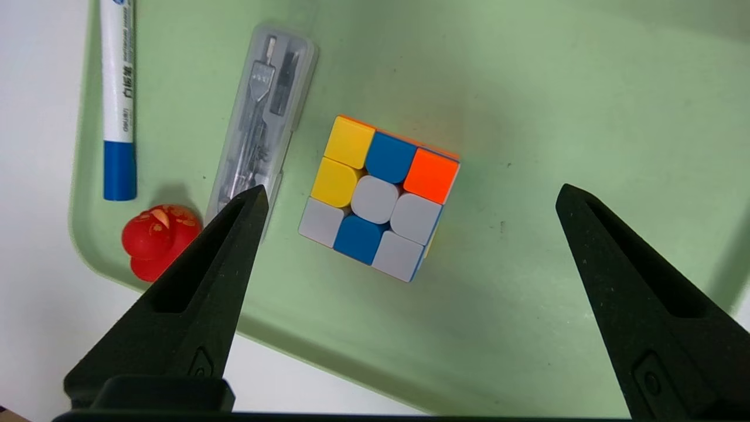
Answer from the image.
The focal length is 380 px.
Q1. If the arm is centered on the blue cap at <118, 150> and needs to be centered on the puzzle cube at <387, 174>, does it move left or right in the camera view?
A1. Right

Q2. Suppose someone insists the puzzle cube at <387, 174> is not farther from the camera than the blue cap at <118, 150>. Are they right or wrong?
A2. Right

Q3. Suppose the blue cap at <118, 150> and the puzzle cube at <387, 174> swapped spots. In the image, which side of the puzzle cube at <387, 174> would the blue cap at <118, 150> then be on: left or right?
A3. Right

